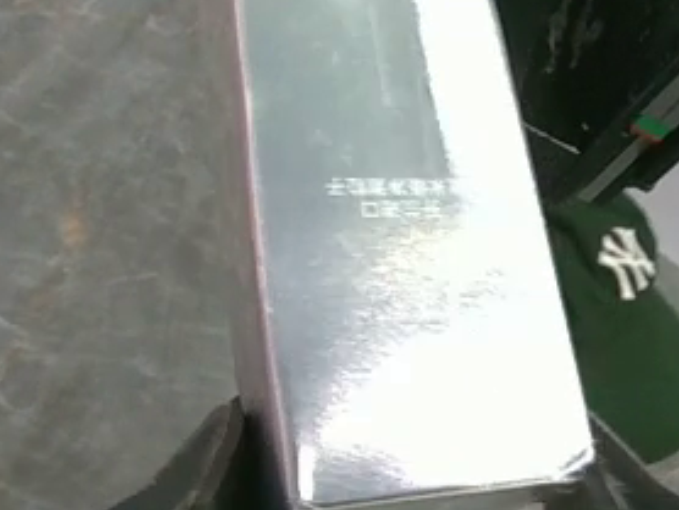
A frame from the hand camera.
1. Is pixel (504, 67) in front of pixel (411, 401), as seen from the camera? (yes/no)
no
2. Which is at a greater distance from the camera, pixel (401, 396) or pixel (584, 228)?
Pixel (584, 228) is further.
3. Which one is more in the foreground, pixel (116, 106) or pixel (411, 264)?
Pixel (411, 264) is in front.
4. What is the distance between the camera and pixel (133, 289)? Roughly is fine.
I'd say 455 millimeters.
